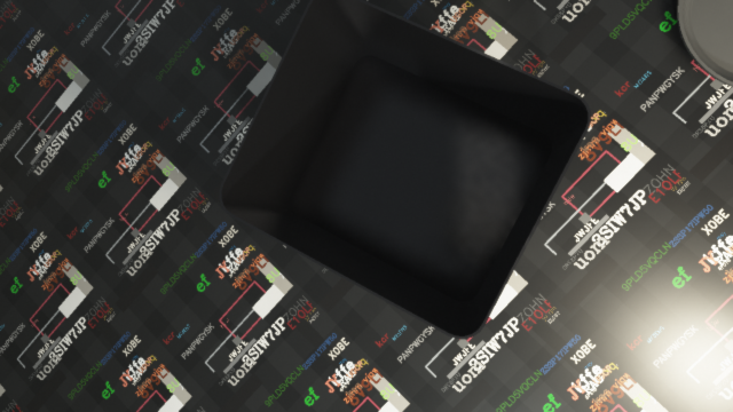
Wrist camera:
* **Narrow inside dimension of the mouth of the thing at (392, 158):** 177 millimetres
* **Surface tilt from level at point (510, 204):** 0°
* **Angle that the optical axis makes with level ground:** 79°
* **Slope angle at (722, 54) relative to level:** 0°
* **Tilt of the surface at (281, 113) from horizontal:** 90°
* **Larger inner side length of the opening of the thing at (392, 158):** 208 millimetres
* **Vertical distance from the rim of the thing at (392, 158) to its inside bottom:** 150 millimetres
